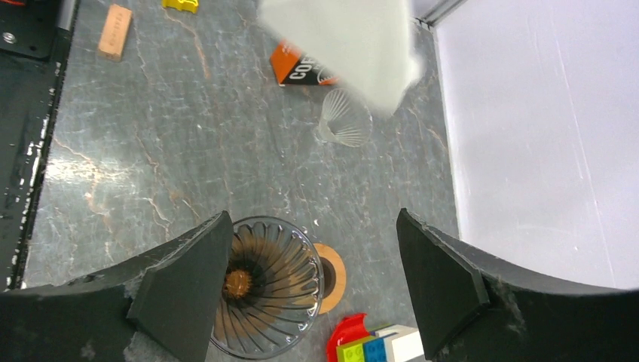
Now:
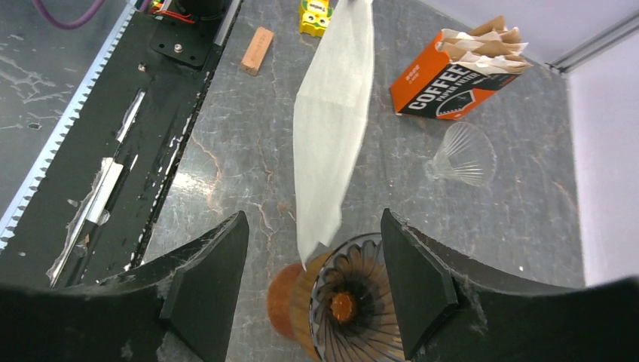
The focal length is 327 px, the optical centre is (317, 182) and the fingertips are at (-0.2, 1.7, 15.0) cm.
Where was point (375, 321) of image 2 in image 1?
[268, 289]
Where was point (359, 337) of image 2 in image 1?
[253, 306]
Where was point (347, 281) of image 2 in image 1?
[237, 259]
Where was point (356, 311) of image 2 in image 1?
[251, 283]
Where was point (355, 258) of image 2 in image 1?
[247, 238]
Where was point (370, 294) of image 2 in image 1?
[260, 266]
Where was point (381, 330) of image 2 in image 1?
[274, 296]
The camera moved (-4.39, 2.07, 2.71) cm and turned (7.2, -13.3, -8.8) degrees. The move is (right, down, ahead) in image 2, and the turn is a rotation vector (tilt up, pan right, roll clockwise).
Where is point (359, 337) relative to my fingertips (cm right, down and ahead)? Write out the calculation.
Same point in image 1: (253, 306)
Lens distortion: small
With the camera's turn undone = (253, 306) rotated by (-7.2, 13.3, 8.8) degrees = (306, 346)
Parallax in x = 306 - 359 = -53 px
Pixels from centre = 306 - 317 = -11 px
Depth = (focal length * move right - pixels from centre * move ahead) / parallax = (327 * (-4.39) - (-11) * 2.71) / (-53) = (-1435.53 - (-29.81)) / (-53) = -1405.72 / (-53) = 26.5 cm
Right of the camera = (x - centre x) * depth / focal length = (359 - 317) * 26.5 / 327 = 3.4 cm
Down from the camera = (y - centre y) * depth / focal length = (337 - 182) * 26.5 / 327 = 12.6 cm
Offset = (right, down, depth) - fingertips = (3.4, 12.6, 26.5) - (-0.2, 1.7, 15.0) = (3.6, 10.9, 11.5) cm
Between the fingers? no
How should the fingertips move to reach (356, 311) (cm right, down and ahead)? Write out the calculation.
Same point in image 1: (251, 283)
Lens distortion: small
With the camera's turn undone = (251, 283) rotated by (-7.2, 13.3, 8.8) degrees = (308, 321)
Parallax in x = 308 - 356 = -48 px
Pixels from centre = 308 - 317 = -9 px
Depth = (focal length * move right - pixels from centre * move ahead) / parallax = (327 * (-4.39) - (-9) * 2.71) / (-48) = (-1435.53 - (-24.39)) / (-48) = -1411.14 / (-48) = 29.4 cm
Right of the camera = (x - centre x) * depth / focal length = (356 - 317) * 29.4 / 327 = 3.5 cm
Down from the camera = (y - centre y) * depth / focal length = (311 - 182) * 29.4 / 327 = 11.6 cm
Offset = (right, down, depth) - fingertips = (3.5, 11.6, 29.4) - (-0.2, 1.7, 15.0) = (3.7, 9.9, 14.4) cm
Between the fingers? no
